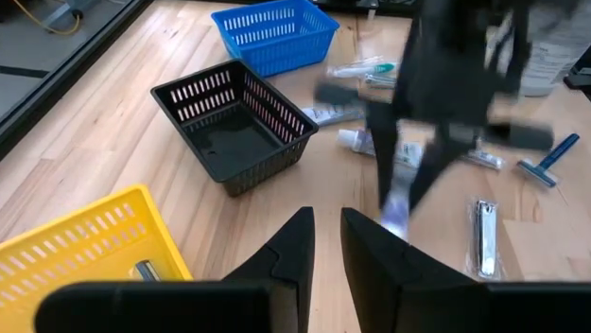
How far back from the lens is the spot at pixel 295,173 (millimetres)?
That's 329 mm.
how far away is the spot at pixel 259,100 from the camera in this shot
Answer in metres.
It's about 0.358 m away.
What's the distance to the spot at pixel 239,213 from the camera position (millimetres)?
295 mm from the camera.
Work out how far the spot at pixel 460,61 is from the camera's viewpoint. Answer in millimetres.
It's about 175 mm away.
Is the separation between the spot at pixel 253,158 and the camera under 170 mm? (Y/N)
N
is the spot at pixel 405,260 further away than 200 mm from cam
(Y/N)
N
